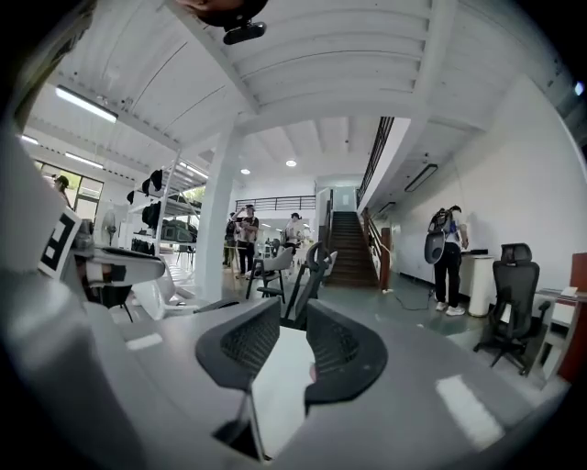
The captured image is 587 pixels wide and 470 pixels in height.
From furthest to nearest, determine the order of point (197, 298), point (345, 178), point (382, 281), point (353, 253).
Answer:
point (345, 178), point (353, 253), point (382, 281), point (197, 298)

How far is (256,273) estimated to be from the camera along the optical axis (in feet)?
4.82

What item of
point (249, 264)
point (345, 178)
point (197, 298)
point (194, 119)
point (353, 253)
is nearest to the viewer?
point (197, 298)

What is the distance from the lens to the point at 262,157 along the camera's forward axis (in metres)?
6.62

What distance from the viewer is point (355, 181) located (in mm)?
6532

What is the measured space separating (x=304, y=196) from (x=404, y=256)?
501.9cm

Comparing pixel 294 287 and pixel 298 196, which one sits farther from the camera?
pixel 298 196

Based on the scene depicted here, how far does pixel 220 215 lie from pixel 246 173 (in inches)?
286.80

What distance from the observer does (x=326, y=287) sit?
2.71m

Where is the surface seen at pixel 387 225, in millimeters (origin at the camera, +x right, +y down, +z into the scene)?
(3446, -222, 4713)

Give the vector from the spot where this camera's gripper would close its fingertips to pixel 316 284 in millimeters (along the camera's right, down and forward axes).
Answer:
(101, 200, 524)

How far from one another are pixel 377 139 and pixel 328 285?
375.6 centimetres

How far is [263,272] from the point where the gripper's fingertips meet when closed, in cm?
139.3

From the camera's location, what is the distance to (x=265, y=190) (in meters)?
7.48

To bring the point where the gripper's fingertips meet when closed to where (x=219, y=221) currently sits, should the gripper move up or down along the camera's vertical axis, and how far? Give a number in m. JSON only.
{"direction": "up", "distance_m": 0.163}

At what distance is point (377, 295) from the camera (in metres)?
2.19

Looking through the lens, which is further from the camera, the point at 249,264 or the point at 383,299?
the point at 249,264

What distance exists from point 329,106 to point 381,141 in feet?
7.35

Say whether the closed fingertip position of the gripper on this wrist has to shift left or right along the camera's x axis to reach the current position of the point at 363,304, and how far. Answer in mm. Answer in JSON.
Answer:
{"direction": "right", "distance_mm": 1027}

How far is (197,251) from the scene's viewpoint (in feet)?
4.42

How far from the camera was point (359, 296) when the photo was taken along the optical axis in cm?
219.4

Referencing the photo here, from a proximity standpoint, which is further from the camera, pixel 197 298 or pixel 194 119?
pixel 194 119

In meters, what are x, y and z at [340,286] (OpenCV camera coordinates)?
(0.928, 1.185, 2.744)

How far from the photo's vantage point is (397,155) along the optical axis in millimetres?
1773

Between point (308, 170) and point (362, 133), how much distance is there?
3.17 meters

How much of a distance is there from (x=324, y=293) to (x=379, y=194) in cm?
285.9

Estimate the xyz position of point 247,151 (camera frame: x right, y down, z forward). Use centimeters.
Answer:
(-249.3, -396.0, 611.7)
